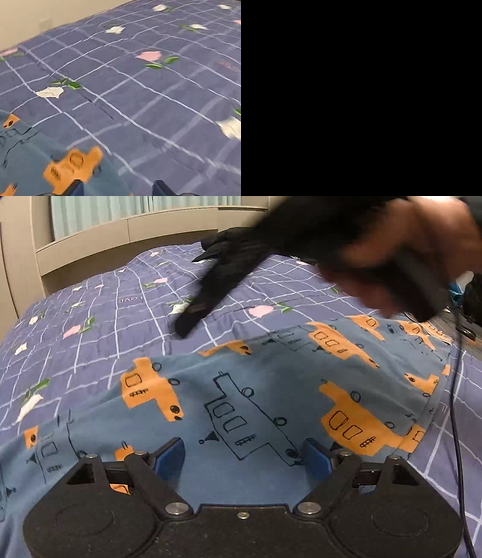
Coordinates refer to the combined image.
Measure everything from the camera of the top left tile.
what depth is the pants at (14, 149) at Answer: Roughly 25.7 centimeters.
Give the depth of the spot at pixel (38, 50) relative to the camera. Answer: Roughly 50.6 centimeters.
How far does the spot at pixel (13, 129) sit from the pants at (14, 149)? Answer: Roughly 3.2 centimeters.
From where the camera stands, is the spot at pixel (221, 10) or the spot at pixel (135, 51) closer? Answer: The spot at pixel (135, 51).
